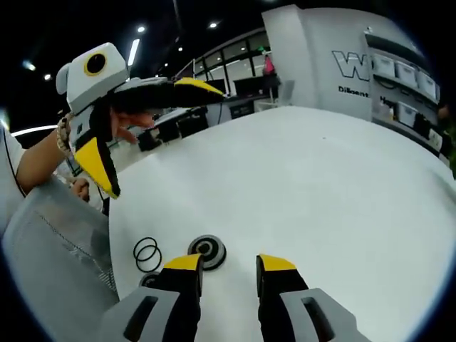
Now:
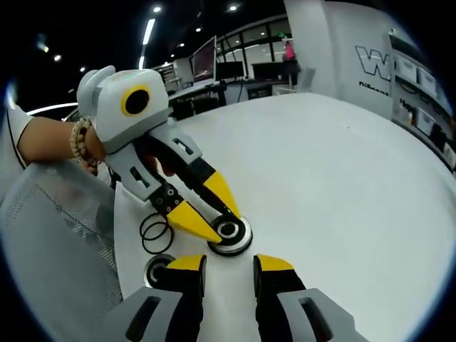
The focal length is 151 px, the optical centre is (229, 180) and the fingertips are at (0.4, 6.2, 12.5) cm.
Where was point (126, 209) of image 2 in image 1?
[120, 233]
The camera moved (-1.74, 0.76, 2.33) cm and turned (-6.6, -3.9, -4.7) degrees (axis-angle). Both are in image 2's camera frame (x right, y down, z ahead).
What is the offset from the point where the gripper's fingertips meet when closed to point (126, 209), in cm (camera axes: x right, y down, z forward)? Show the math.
In image 1: (120, 233)
Lens distortion: too large to triangulate
Estimated depth ≈ 19.8 cm
Right of the camera ≈ -16.6 cm
Down from the camera ≈ 4.6 cm
Offset = (right, down, depth) − fingertips = (-16.6, 4.6, 19.8) − (0.4, 6.2, 12.5) = (-17.0, -1.6, 7.3) cm
Between the fingers? no
